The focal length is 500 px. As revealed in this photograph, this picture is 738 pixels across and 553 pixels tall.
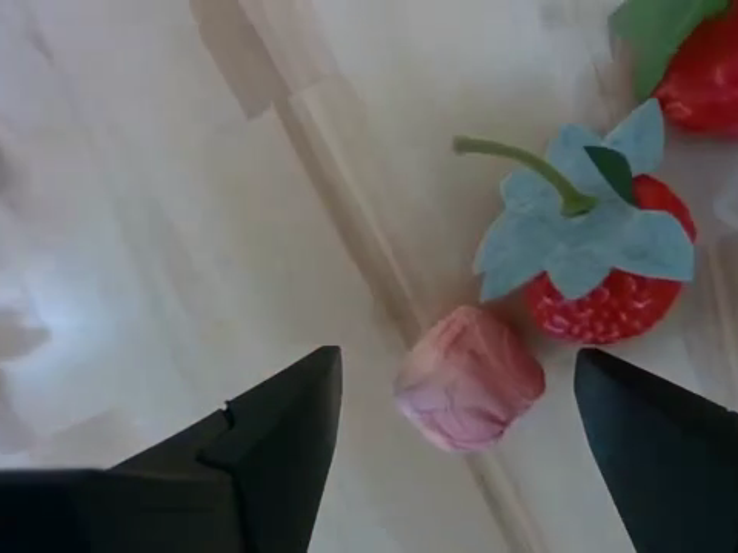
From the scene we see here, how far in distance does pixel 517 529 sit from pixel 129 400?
4.27 inches

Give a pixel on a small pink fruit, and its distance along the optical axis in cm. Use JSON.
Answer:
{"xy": [468, 398], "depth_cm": 9.8}

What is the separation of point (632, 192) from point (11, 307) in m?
0.15

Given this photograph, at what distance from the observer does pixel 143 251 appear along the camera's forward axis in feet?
0.42

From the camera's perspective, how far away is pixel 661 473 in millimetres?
71

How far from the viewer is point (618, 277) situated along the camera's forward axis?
0.08 metres

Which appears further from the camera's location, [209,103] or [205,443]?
[209,103]

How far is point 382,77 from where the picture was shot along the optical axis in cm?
10.7

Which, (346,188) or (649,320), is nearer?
(649,320)

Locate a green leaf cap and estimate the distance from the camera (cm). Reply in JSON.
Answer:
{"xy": [577, 243], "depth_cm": 7.9}

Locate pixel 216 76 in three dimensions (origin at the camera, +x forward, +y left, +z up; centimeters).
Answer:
(11.4, 3.4, 4.5)

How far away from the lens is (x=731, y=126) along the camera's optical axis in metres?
0.08

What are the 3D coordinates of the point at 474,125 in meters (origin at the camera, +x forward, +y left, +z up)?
(0.105, -0.023, 0.032)

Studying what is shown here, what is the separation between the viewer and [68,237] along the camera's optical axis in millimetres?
131

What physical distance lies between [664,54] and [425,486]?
0.359 feet

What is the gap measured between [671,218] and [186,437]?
0.253 feet

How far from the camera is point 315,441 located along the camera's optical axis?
0.09 m

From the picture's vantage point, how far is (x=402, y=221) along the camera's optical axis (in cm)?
11.3

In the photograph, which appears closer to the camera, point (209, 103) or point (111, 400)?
point (209, 103)
